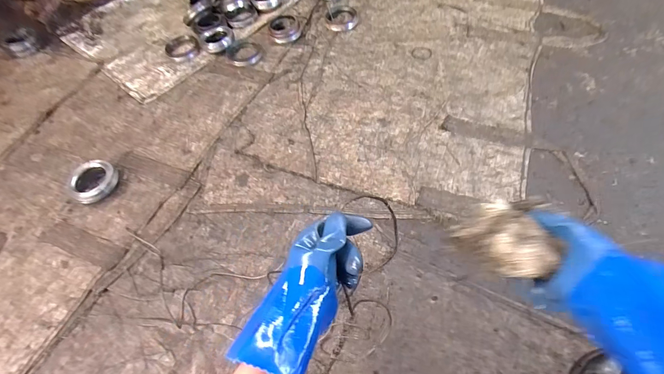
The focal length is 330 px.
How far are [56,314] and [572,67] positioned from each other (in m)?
1.876

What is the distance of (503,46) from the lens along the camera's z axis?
135.1 centimetres

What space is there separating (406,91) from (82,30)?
1.655 m

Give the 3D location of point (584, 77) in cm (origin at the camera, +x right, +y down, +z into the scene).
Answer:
(93.9, -40.5, 122.5)

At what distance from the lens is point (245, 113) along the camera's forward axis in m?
1.259

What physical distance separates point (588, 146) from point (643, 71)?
46.8cm

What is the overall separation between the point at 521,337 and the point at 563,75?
0.997 m

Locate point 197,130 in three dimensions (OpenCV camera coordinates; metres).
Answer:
(-0.496, -0.208, 1.217)

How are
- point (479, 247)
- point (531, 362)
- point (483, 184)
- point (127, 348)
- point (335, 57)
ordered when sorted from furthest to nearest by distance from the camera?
point (335, 57) > point (483, 184) > point (127, 348) > point (531, 362) > point (479, 247)

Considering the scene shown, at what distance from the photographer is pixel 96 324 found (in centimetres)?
86.1

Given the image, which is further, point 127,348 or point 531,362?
point 127,348

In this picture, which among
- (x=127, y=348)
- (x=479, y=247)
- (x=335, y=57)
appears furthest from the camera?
(x=335, y=57)

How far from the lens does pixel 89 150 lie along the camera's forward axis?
1.205 m

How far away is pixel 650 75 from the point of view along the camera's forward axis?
1202 millimetres

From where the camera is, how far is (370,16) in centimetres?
153.9

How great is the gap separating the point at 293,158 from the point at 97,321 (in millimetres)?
704

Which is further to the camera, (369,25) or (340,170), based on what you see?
(369,25)

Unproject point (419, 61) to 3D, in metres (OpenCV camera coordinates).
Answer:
(0.356, -0.509, 1.342)

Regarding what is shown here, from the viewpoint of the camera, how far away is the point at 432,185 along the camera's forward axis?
1.020m

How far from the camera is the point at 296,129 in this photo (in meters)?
1.188

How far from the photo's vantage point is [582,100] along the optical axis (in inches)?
45.66

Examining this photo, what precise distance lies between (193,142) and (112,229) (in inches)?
15.04

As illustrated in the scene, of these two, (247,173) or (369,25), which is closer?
(247,173)
